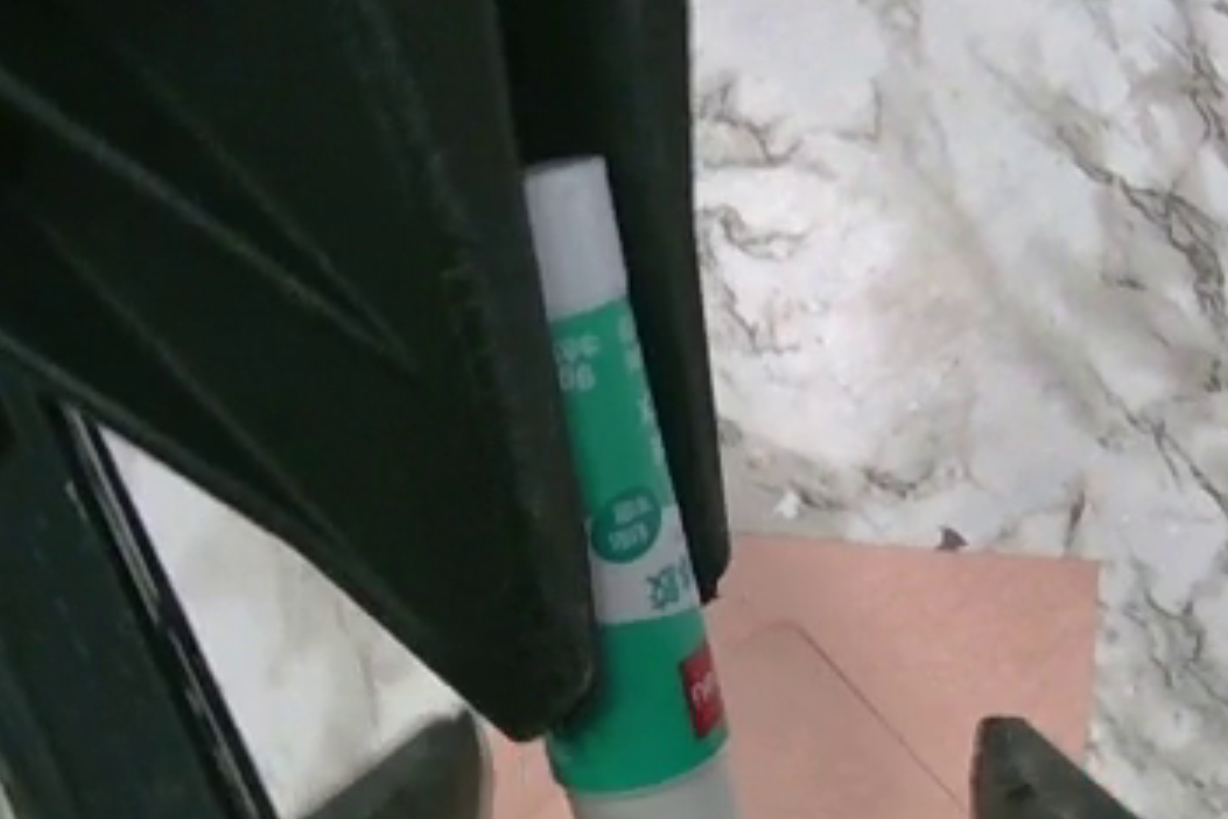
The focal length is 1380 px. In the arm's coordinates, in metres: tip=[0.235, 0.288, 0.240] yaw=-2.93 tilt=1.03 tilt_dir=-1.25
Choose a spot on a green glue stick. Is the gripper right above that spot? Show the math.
Green glue stick: at (638, 761)
Spot straight below the gripper: (730, 749)
Offset right in the image: about -0.005 m
Offset up in the image: about -0.001 m
Image right, in the arm's axes = (cos(yaw), sin(yaw)) = (cos(-2.93), sin(-2.93)) = (-0.978, -0.210)
Image up, in the arm's axes = (-sin(yaw), cos(yaw)) = (0.210, -0.978)
Move = offset right * image right + offset up * image up = -0.005 * (-0.978, -0.210) + (-0.001) * (0.210, -0.978) = (0.005, 0.002) m
Target = tip + move = (0.235, 0.288) + (0.005, 0.002) = (0.240, 0.290) m
Distance to move = sqrt(0.005^2 + 0.002^2) = 0.005 m
Lined up (within 0.02 m)? 0.005 < 0.02, so yes
